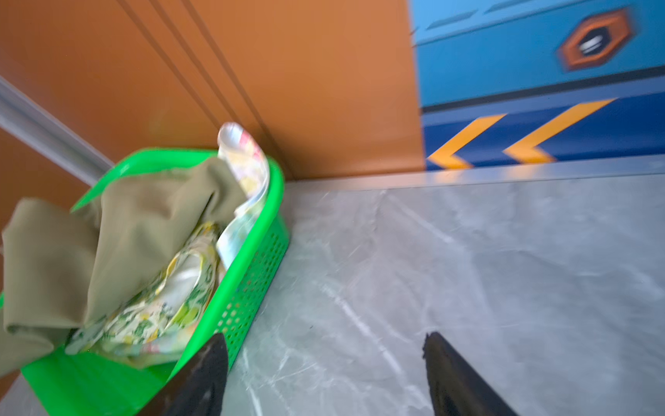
Input: Is point (129, 51) further back in the scene than point (524, 297)? Write 1 for yes and 0 for no.
Output: 1
Input: Let me check the distance from point (145, 369) to point (524, 297). Write numbers in words.
Output: thirty-eight centimetres
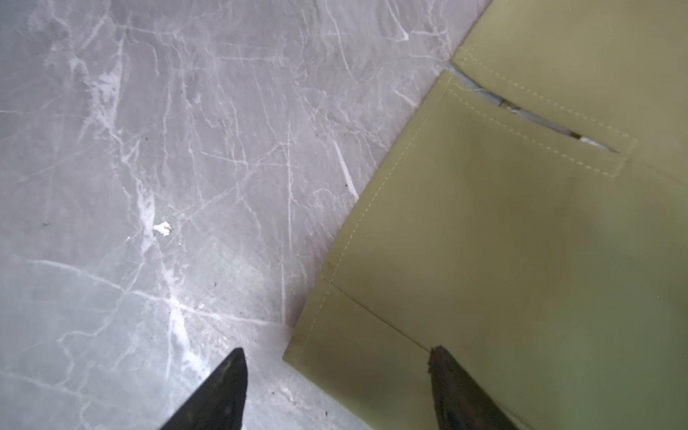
Input: Let me check the distance from point (605, 414) to point (41, 336). Write numbers in words.
Output: twenty-five centimetres
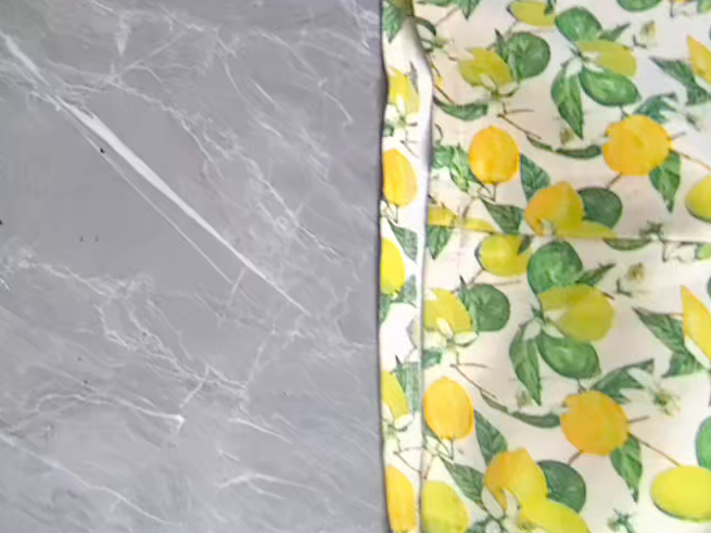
Input: Let me check the distance from point (318, 131) to point (224, 90). Write numbers in words.
Output: five centimetres
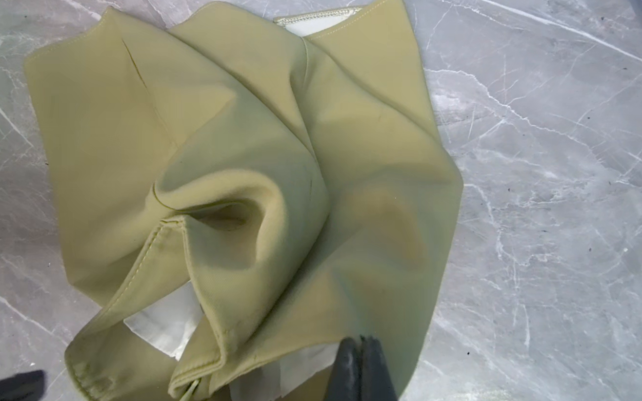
Input: Let me check the distance from point (411, 9) to point (481, 337). Write numbers in words.
Output: thirty centimetres
